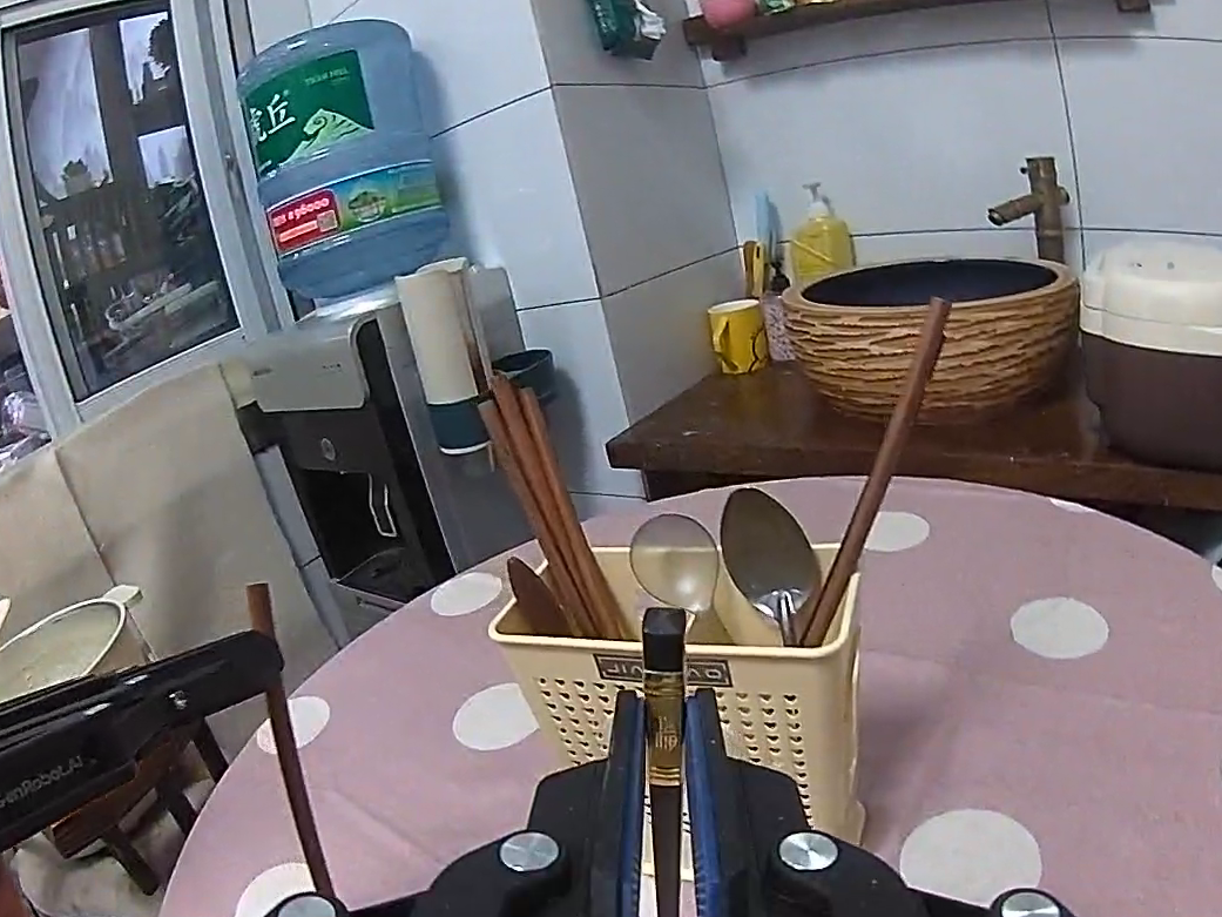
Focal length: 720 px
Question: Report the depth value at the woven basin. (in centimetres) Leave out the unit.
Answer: 66

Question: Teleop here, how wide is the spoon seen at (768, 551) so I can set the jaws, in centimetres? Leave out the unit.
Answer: 5

